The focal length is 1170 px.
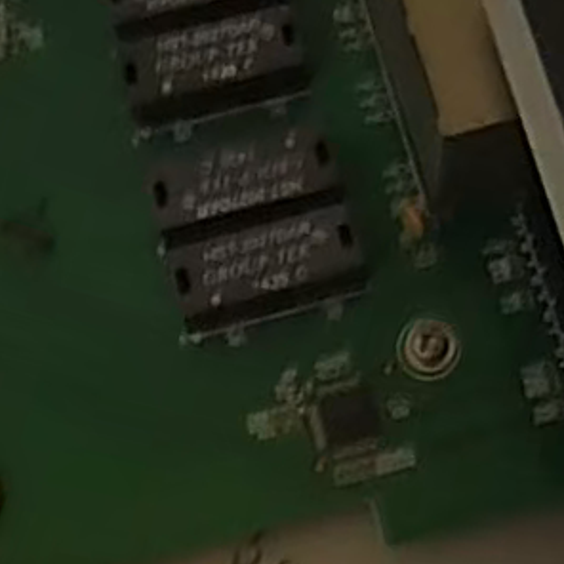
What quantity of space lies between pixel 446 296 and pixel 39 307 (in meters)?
0.056

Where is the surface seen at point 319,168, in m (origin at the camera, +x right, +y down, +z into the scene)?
(0.005, -0.015, 0.160)

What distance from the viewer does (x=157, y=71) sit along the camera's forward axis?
16.6 cm

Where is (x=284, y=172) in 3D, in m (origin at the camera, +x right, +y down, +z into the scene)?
(0.000, -0.015, 0.160)

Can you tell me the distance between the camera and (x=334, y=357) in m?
0.160

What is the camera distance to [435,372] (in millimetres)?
157

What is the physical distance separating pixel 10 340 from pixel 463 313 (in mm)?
62

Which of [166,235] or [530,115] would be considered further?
[166,235]

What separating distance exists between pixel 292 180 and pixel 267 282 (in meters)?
0.015

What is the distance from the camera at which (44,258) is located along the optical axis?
0.168 m

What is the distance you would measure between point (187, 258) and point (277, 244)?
0.012 m

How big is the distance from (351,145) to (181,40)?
27 millimetres

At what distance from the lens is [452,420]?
6.12 inches

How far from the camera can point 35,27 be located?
179mm

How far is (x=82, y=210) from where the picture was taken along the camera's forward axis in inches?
6.63

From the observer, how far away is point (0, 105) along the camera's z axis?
176 mm

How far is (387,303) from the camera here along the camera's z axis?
161mm

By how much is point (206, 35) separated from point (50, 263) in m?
0.038

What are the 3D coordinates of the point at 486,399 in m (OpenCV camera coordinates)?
(0.027, 0.016, 0.156)

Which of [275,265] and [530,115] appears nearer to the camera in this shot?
[530,115]
